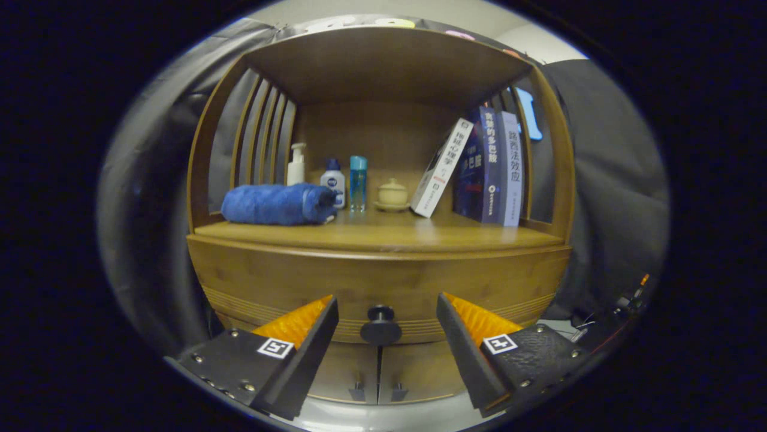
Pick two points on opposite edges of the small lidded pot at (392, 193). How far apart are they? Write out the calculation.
Real size ≈ 7.0 cm
Edges: (377, 195), (408, 195)
Apparent size = 408 - 377 = 31 px
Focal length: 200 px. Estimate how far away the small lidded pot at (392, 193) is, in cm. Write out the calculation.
Distance from the camera = focal length × real size / apparent size = 200 × 7.0 / 31 = 45.2 cm
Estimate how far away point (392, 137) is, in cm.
49.9
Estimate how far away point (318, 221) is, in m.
0.269
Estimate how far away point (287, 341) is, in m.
0.075
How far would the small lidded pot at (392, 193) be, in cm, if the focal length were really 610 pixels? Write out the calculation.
Distance from the camera = focal length × real size / apparent size = 610 × 7.0 / 31 = 137.7 cm
